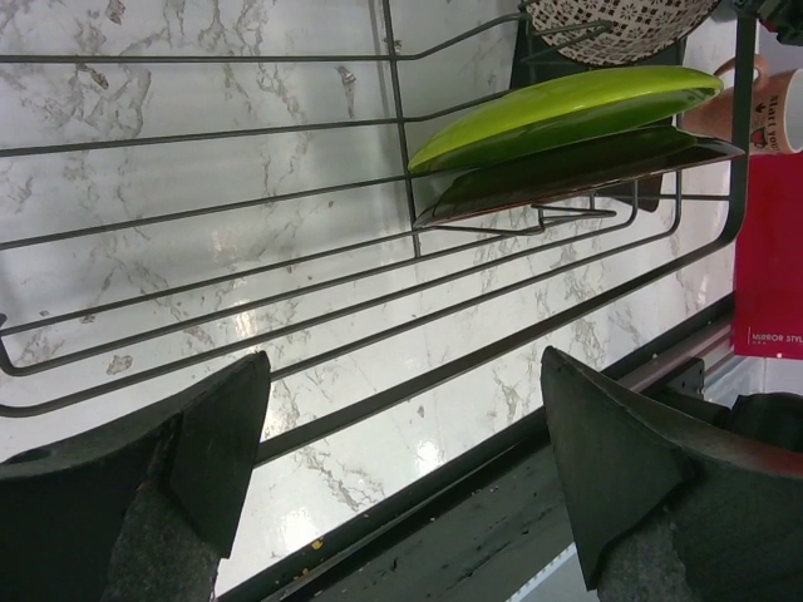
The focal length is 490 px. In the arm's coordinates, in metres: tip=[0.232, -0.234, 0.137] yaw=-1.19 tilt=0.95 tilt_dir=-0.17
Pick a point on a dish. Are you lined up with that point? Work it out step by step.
Dish: pixel (590, 163)
Spot straight below the gripper: (258, 316)
Offset right in the image ≈ 0.089 m
Offset up in the image ≈ 0.068 m
Image right, in the arm's axes = (cos(yaw), sin(yaw)) = (cos(-1.19), sin(-1.19)) = (0.372, -0.928)
Image up, in the arm's axes = (-sin(yaw), cos(yaw)) = (0.928, 0.372)
Move = offset right * image right + offset up * image up = 0.089 * (0.372, -0.928) + 0.068 * (0.928, 0.372) = (0.096, -0.057) m
New position = tip + move = (0.232, -0.234) + (0.096, -0.057) = (0.328, -0.291) m
Length of the move = sqrt(0.096^2 + (-0.057)^2) = 0.112 m
Lined up (within 0.02 m)? 0.112 >= 0.02, so no
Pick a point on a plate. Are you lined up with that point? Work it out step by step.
Plate: pixel (565, 107)
Spot straight below the gripper: (258, 316)
Offset right in the image ≈ 0.074 m
Offset up in the image ≈ 0.087 m
Image right, in the arm's axes = (cos(yaw), sin(yaw)) = (cos(-1.19), sin(-1.19)) = (0.372, -0.928)
Image up, in the arm's axes = (-sin(yaw), cos(yaw)) = (0.928, 0.372)
Move = offset right * image right + offset up * image up = 0.074 * (0.372, -0.928) + 0.087 * (0.928, 0.372) = (0.108, -0.036) m
New position = tip + move = (0.232, -0.234) + (0.108, -0.036) = (0.340, -0.270) m
Length of the move = sqrt(0.108^2 + (-0.036)^2) = 0.114 m
Lined up (within 0.02 m)? 0.114 >= 0.02, so no
